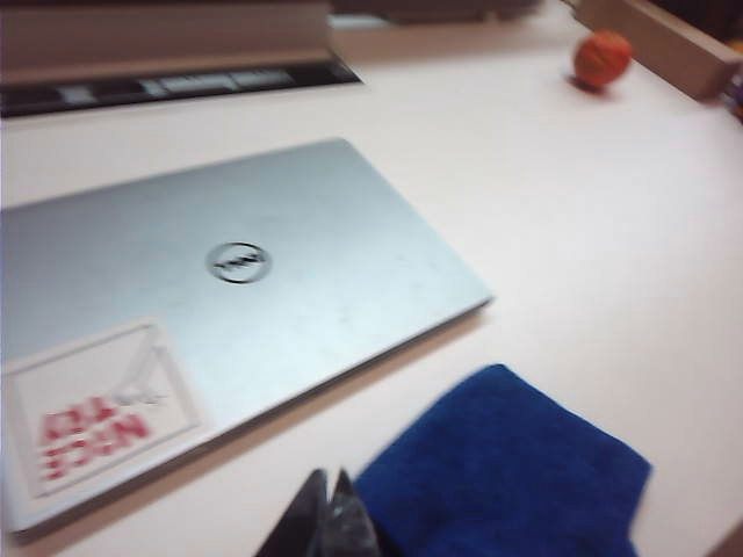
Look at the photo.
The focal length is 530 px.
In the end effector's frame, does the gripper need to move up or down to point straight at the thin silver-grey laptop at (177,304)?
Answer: Shift down.
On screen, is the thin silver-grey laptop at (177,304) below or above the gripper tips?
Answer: The thin silver-grey laptop at (177,304) appears above the gripper tips in the picture.
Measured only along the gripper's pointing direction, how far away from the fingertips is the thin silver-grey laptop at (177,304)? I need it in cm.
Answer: 22.5cm or so.
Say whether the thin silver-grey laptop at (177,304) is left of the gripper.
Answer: Yes
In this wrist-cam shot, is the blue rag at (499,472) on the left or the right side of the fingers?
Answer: Right, as far as I can tell.
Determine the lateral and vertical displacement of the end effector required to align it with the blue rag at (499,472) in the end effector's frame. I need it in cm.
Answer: Move the gripper 7.8cm right and 17.5cm down.
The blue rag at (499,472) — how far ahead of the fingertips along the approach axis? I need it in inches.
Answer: The blue rag at (499,472) is 6.2in ahead.
